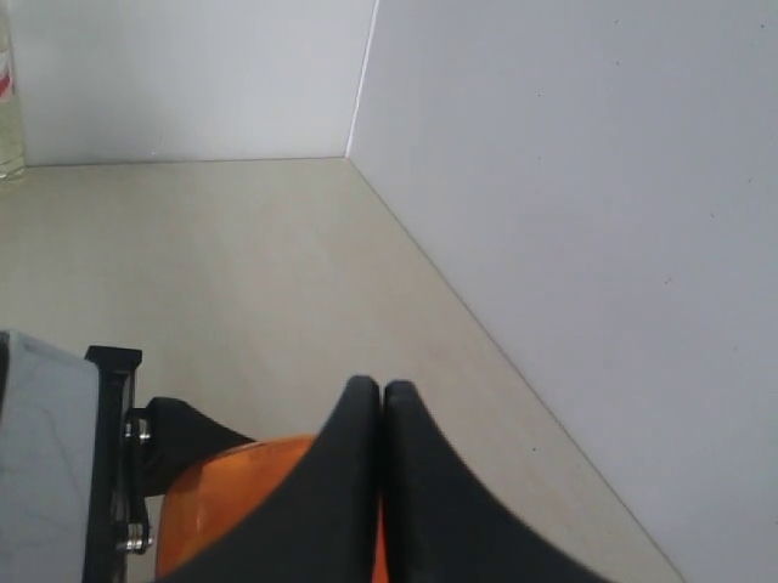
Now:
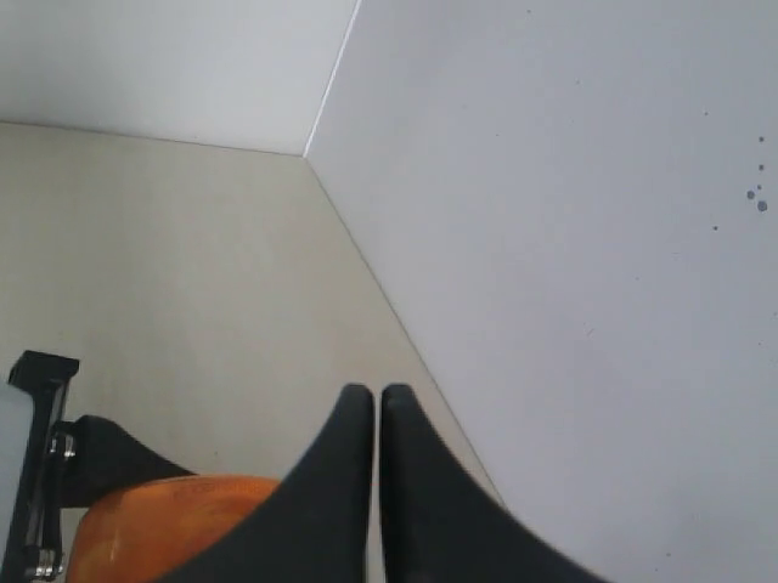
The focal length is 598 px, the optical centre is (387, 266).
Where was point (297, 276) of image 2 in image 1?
[354, 270]
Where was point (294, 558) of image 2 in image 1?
on the gripper
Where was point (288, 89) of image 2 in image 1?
[322, 92]
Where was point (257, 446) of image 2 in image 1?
hidden
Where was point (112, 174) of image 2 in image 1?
[168, 199]
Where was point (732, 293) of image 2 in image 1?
out of view
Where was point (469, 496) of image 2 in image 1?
on the gripper
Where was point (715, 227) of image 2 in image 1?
out of view
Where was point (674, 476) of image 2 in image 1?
out of view
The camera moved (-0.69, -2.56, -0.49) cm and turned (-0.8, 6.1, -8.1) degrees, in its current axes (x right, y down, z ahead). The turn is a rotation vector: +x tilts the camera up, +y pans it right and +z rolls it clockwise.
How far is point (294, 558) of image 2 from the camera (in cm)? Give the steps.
Same point in image 1: it moves with the camera, so can't triangulate
Estimated depth: about 6.2 cm
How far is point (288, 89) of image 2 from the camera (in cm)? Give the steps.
Same point in image 1: (322, 92)
Lens distortion: small
With the camera's turn undone = (322, 92) rotated by (0.8, -6.1, 8.1) degrees = (283, 68)
Shift in y = 68 - 89 = -21 px
Pixels from centre = 68 - 266 = -198 px
Depth = (focal length * move down - pixels from centre * move ahead) / shift = (598 * (-2.56) - (-198) * (-0.49)) / (-21) = (-1530.88 - 97.02) / (-21) = -1627.9 / (-21) = 77.5 cm
